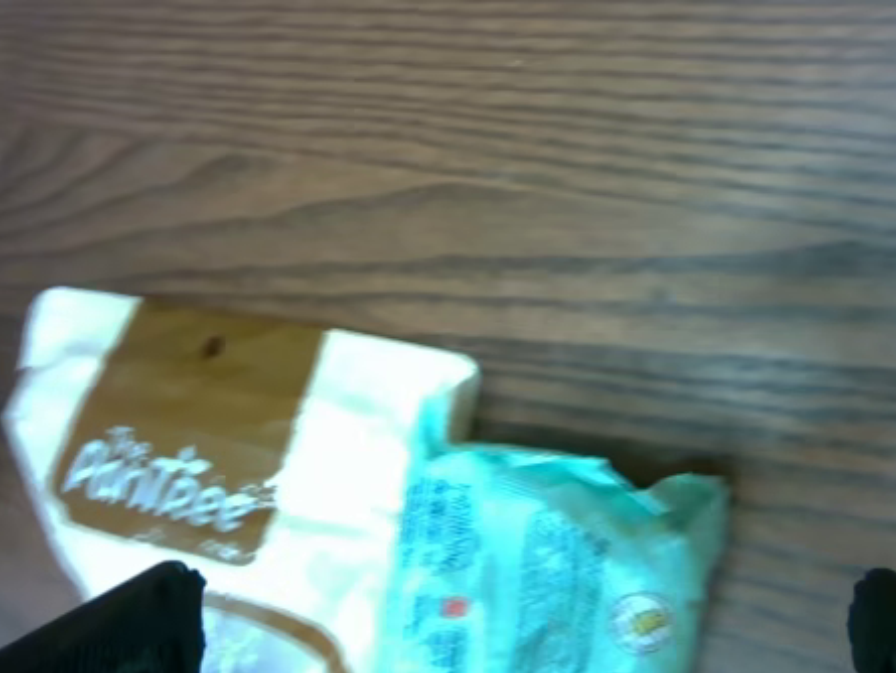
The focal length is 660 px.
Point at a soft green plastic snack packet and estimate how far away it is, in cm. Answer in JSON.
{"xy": [554, 563], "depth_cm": 13.2}
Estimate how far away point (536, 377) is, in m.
0.164
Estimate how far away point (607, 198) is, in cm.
15.6
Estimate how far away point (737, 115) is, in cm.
14.3
